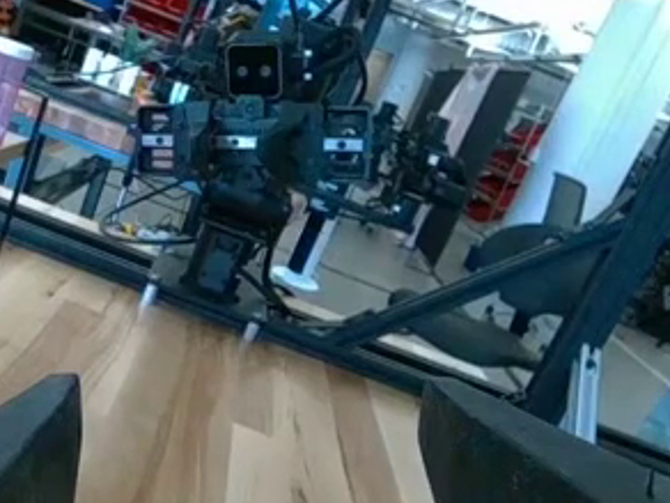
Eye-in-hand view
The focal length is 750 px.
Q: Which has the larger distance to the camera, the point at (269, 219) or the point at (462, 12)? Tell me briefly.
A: The point at (462, 12) is further.
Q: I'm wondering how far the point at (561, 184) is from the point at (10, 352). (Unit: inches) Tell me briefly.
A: Straight line: 187.4 inches.
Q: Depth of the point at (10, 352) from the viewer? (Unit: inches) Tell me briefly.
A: It's 19.7 inches away.
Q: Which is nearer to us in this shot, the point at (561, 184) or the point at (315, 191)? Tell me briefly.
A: The point at (315, 191) is in front.
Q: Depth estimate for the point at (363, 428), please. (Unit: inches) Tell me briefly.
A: About 25.6 inches from the camera.
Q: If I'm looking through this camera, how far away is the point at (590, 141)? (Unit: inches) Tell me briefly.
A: Looks like 197.1 inches.
